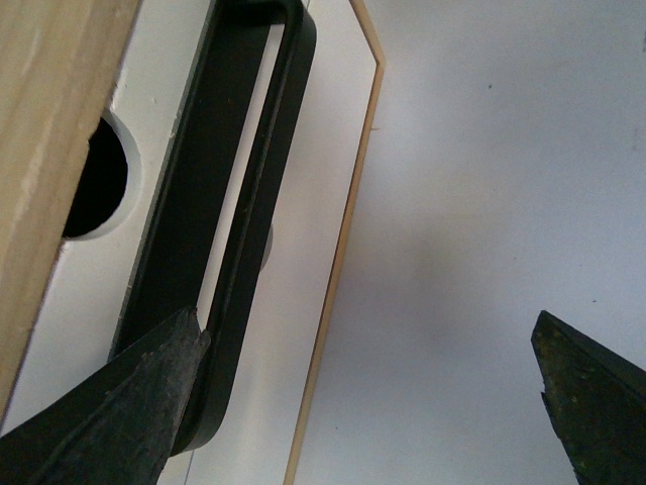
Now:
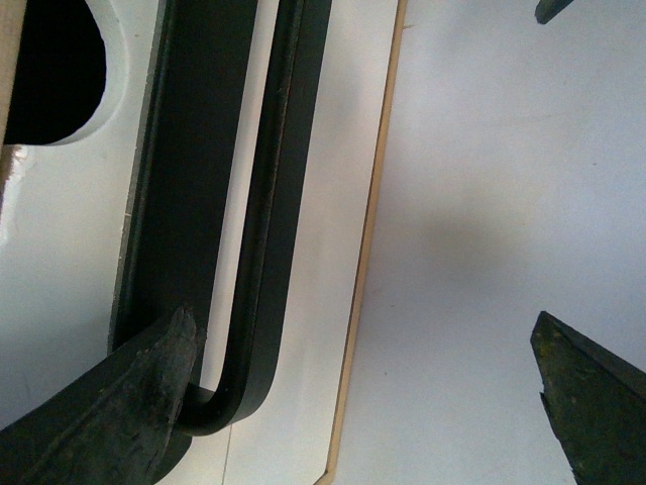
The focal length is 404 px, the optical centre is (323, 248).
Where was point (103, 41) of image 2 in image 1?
[127, 166]
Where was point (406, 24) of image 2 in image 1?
[373, 127]
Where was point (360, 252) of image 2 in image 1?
[322, 315]
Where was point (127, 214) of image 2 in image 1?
[129, 286]
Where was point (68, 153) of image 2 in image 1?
[95, 244]
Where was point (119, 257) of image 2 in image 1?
[119, 317]
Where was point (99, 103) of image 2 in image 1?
[117, 208]
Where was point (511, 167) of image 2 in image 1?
[451, 253]
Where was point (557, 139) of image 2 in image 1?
[488, 234]
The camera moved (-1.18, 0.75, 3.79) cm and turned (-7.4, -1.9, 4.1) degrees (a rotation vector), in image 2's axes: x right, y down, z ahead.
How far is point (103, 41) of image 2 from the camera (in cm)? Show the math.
Match in image 1: (127, 166)
Lens distortion: small
Corrected for the turn = (127, 166) rotated by (7.4, 1.9, -4.1) degrees = (130, 126)
Disparity in y = 126 − 41 = 85 px
Pixels from centre = 126 − 248 = -122 px
Depth = (focal length × move down − pixels from centre × move ahead) ÷ disparity = (404 × 0.75 − (-122) × 3.79) ÷ 85 = (303 − (-462.38)) ÷ 85 = 765.38 ÷ 85 = 9.0 cm
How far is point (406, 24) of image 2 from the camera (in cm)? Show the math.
Match in image 1: (373, 127)
Lens distortion: small
Corrected for the turn = (373, 127) rotated by (7.4, 1.9, -4.1) degrees = (378, 63)
Disparity in y = 63 − 24 = 39 px
Pixels from centre = 63 − 248 = -185 px
Depth = (focal length × move down − pixels from centre × move ahead) ÷ disparity = (404 × 0.75 − (-185) × 3.79) ÷ 39 = (303 − (-701.15)) ÷ 39 = 1004.15 ÷ 39 = 25.7 cm
